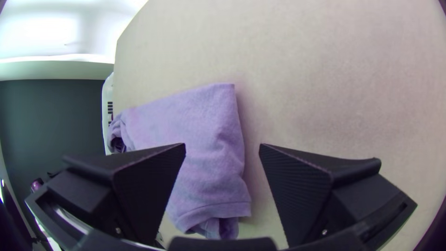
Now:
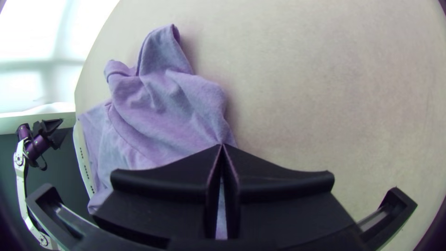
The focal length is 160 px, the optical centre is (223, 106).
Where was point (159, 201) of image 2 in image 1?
on the gripper
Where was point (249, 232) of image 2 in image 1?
on the gripper
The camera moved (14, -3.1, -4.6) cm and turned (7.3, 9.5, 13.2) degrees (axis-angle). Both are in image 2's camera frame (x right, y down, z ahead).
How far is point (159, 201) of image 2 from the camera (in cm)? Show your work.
Match in image 1: it moves with the camera, so can't triangulate
Estimated depth ≈ 3.6 cm
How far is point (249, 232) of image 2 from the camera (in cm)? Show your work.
Match in image 1: it moves with the camera, so can't triangulate
Estimated depth ≈ 2.8 cm
